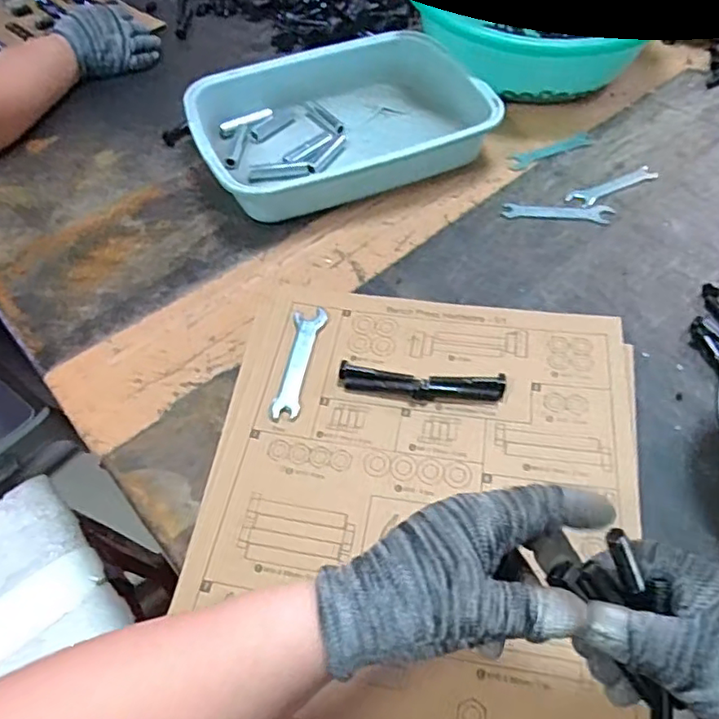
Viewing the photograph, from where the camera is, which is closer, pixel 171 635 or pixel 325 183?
pixel 171 635

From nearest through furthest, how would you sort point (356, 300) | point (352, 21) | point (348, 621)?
1. point (348, 621)
2. point (356, 300)
3. point (352, 21)

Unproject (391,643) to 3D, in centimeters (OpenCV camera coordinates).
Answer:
(1.4, 12.1, 25.4)

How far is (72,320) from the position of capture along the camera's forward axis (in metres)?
0.563

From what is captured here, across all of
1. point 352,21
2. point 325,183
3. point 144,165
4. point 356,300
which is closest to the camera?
point 356,300

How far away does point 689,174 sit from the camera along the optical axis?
2.203 feet

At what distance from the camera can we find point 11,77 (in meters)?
0.712

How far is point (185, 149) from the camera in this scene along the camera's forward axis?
0.716 meters

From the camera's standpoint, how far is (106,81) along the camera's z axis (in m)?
0.833

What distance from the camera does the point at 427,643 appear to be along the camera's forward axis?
0.826ft

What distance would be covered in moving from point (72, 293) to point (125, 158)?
0.724 ft

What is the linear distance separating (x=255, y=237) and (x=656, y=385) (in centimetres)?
40.9

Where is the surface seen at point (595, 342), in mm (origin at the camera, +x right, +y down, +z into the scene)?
(197, -14, 498)

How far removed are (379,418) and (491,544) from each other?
8.39 inches

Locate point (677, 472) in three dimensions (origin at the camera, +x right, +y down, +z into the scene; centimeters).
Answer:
(24.4, 8.6, 45.6)

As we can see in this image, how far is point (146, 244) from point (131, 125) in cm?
22.5

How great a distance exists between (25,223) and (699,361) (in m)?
0.694

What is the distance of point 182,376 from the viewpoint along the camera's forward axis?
0.520 meters

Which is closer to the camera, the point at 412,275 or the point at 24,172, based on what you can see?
the point at 412,275

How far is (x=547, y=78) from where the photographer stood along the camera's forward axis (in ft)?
2.371

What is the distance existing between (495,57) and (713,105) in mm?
285

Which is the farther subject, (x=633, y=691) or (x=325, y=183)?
(x=325, y=183)

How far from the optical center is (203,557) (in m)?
0.409
